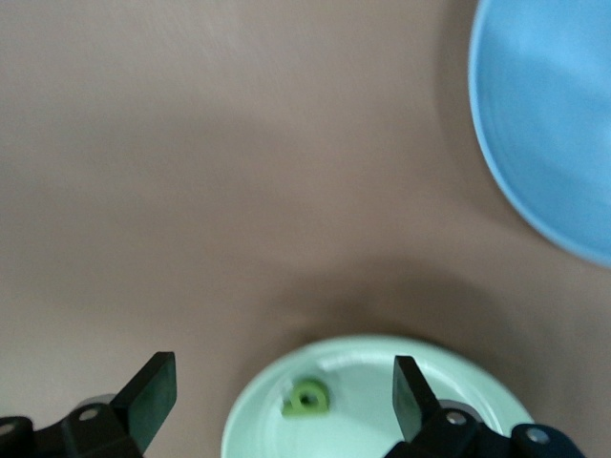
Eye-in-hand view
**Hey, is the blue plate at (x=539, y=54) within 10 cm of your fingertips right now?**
no

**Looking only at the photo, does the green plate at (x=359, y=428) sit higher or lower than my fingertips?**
lower

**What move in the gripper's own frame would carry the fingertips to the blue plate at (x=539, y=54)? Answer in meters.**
right: 0.124 m, up: 0.148 m and forward: 0.030 m

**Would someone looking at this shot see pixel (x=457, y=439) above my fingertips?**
no

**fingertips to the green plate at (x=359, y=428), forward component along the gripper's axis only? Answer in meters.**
around 0.071 m

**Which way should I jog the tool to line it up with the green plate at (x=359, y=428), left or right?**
right

